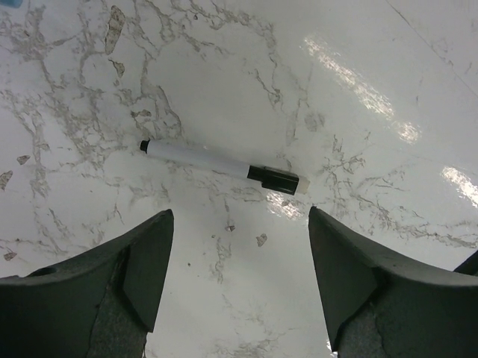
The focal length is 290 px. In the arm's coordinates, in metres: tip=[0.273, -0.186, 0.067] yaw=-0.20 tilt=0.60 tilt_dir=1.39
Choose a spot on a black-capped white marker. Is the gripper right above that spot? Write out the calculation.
Black-capped white marker: at (274, 179)
Going straight down, the gripper lands at: (242, 184)
Offset right in the image ≈ 0.021 m
Offset up in the image ≈ 0.007 m
Image right, in the arm's axes = (cos(yaw), sin(yaw)) = (cos(-0.20), sin(-0.20)) = (0.980, -0.199)
Image up, in the arm's axes = (-sin(yaw), cos(yaw)) = (0.199, 0.980)
Move = offset right × image right + offset up × image up = 0.021 × (0.980, -0.199) + 0.007 × (0.199, 0.980) = (0.022, 0.003) m
New position = tip + move = (0.273, -0.186) + (0.022, 0.003) = (0.295, -0.183) m
Distance to move = √(0.022² + 0.003²) = 0.022 m
Lined up (within 0.02 m)? 0.022 ≥ 0.02, so no
